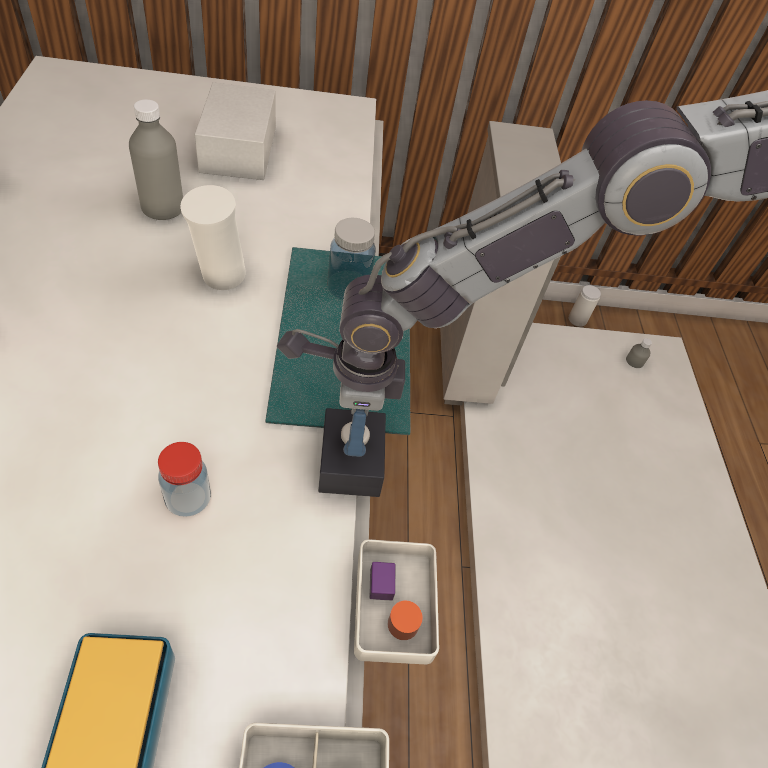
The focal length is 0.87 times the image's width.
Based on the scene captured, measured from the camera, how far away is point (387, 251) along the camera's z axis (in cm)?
209.2

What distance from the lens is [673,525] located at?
5.590ft

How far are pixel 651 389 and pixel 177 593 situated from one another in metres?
1.603

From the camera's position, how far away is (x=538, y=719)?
1380mm

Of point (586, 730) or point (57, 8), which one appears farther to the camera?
point (57, 8)

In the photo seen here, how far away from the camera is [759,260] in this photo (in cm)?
209.6

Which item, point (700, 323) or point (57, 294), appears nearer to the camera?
point (57, 294)

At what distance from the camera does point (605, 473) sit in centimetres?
177.6

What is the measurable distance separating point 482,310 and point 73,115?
940 millimetres

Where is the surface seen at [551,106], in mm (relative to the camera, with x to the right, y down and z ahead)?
(426, -705, 1712)

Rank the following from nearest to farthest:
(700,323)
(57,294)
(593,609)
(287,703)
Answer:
1. (287,703)
2. (57,294)
3. (593,609)
4. (700,323)

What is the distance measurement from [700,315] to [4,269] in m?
2.070

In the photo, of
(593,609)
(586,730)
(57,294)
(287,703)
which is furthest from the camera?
(593,609)

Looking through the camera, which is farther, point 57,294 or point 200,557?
point 57,294

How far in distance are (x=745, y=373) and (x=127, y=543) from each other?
1.991 m

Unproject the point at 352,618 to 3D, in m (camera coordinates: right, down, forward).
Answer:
(-0.038, 0.286, 0.821)

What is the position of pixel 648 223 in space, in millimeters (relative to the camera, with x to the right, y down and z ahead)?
(213, -129, 542)

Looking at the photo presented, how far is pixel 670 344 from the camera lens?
210.7cm

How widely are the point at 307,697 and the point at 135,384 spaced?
476mm

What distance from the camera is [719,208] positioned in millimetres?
1950

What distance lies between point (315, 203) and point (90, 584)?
0.753 metres

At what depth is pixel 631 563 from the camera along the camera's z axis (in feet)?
5.328

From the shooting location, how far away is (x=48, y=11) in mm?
1553
